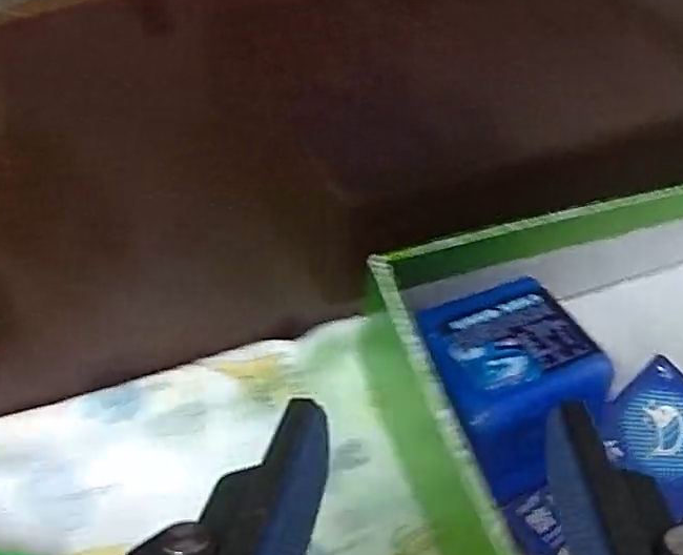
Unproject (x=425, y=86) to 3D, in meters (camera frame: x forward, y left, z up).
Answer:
(0.173, -0.022, 0.053)

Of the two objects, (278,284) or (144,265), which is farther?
(278,284)

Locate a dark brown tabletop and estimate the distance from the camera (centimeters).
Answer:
[129, 158], 15.4 centimeters

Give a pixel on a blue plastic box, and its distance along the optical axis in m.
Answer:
(513, 363), 0.194 m

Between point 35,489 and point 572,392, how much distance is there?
0.644 ft

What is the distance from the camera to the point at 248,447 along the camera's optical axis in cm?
23.7

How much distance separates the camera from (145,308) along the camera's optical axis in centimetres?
19.9

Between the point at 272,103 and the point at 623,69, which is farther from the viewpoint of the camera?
the point at 623,69

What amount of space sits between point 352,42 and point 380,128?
3.3 centimetres

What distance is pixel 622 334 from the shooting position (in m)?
0.277

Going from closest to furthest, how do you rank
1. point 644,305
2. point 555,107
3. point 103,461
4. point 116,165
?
point 116,165 < point 555,107 < point 103,461 < point 644,305

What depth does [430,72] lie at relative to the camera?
0.553ft

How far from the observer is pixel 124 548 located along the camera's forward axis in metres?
0.209

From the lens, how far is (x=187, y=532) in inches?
3.26

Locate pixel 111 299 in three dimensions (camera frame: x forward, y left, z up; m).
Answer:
(0.190, 0.071, -0.007)

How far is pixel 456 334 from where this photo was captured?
0.679 ft

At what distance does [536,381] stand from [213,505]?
122 mm

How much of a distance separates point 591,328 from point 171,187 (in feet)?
0.653

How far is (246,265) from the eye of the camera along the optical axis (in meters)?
0.204
